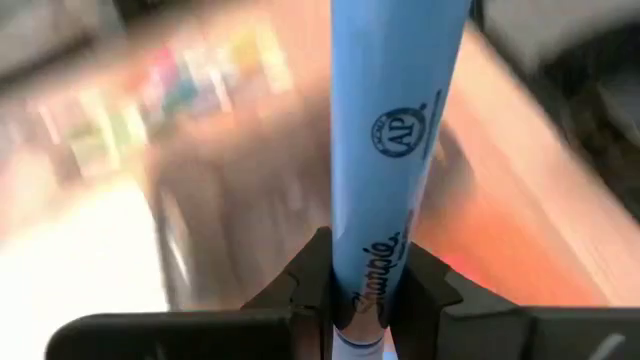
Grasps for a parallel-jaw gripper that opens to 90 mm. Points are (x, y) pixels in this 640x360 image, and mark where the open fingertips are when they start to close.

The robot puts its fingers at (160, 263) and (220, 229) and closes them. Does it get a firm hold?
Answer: Yes

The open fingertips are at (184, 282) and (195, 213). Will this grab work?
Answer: No

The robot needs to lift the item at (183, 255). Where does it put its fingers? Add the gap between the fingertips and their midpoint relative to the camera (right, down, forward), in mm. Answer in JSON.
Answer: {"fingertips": [[155, 257], [225, 260]], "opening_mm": 65, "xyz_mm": [-104, 59, 252]}

